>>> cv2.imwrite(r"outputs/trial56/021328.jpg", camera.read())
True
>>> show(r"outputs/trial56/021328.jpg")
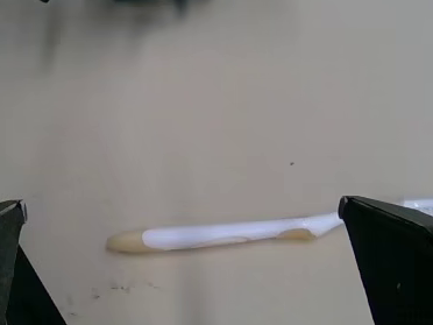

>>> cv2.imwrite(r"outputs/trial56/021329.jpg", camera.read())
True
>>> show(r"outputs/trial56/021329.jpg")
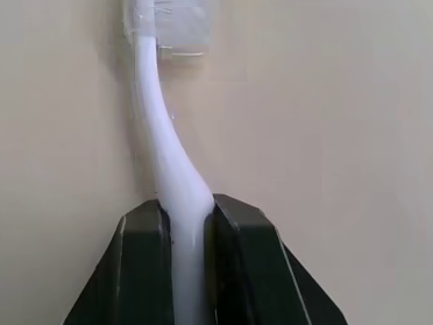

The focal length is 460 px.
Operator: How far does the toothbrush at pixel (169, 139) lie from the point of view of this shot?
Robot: 0.096 m
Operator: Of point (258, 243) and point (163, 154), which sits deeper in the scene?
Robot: point (163, 154)
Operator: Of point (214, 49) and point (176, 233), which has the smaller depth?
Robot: point (176, 233)
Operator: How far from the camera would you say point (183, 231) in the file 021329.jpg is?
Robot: 0.084 m
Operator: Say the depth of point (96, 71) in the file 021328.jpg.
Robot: 0.350 m
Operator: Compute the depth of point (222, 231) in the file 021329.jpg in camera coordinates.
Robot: 0.078 m
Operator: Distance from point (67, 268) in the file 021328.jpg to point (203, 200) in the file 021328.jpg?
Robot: 0.089 m
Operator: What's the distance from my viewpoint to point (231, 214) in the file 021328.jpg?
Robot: 0.272 m
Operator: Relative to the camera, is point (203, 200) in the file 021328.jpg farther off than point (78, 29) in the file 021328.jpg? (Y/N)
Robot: N
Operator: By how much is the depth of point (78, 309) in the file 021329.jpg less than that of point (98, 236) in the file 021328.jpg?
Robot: 0.205 m
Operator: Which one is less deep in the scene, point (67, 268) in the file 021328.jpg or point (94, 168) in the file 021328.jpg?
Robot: point (67, 268) in the file 021328.jpg
